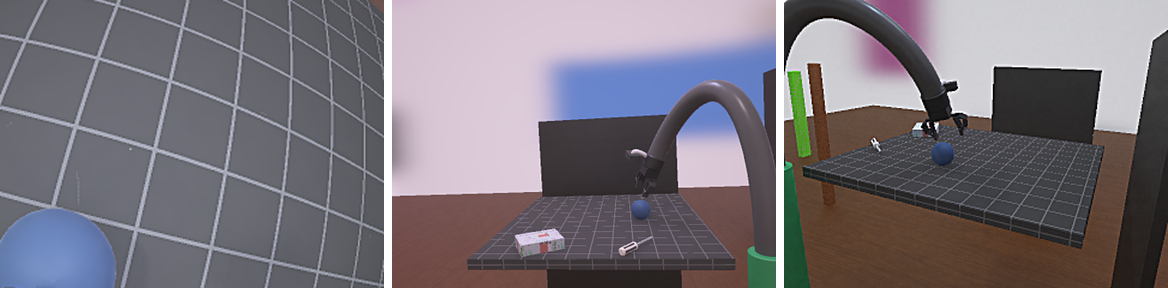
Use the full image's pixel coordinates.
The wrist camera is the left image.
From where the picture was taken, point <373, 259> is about 29 cm away.
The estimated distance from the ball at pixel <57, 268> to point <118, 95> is 14 cm.
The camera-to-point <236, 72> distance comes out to 27 cm.
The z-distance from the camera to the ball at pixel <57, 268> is 12 cm.
